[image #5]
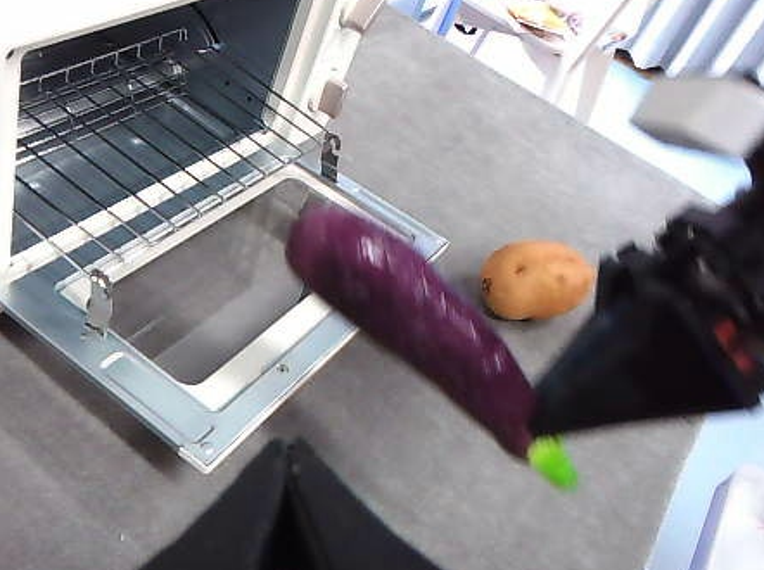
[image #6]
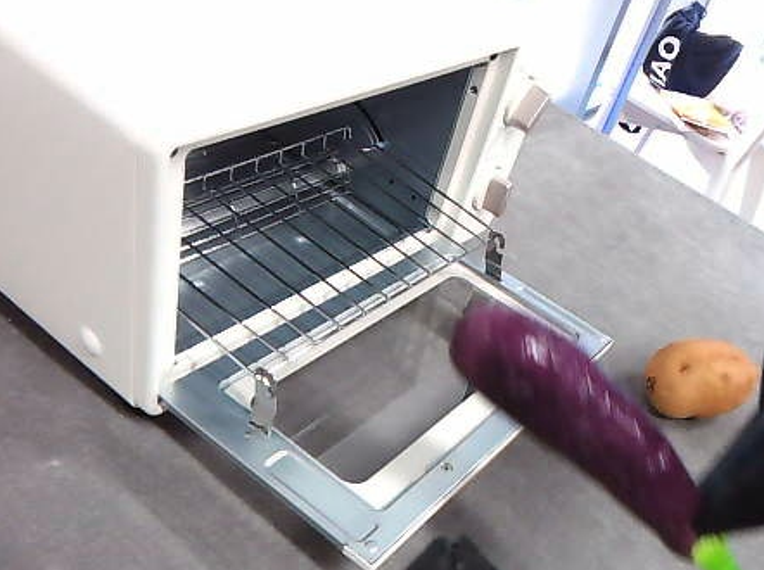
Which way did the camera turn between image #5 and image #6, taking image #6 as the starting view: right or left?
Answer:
right
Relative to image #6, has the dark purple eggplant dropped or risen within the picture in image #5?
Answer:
risen
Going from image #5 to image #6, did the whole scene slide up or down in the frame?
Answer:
down
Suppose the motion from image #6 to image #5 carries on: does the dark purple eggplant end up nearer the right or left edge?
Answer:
left
